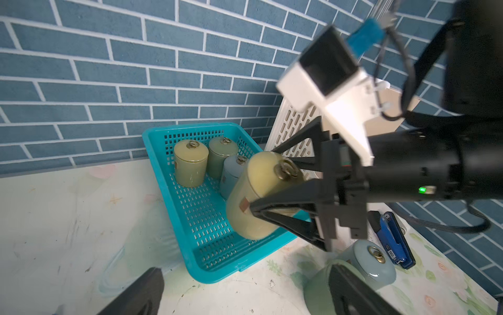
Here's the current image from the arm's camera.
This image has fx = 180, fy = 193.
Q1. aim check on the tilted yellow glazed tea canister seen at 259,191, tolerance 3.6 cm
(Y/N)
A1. Y

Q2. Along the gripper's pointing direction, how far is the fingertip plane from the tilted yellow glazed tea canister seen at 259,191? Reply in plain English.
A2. Only counting the approach direction, the tilted yellow glazed tea canister seen at 259,191 is forward of the fingertip plane by 0.081 m.

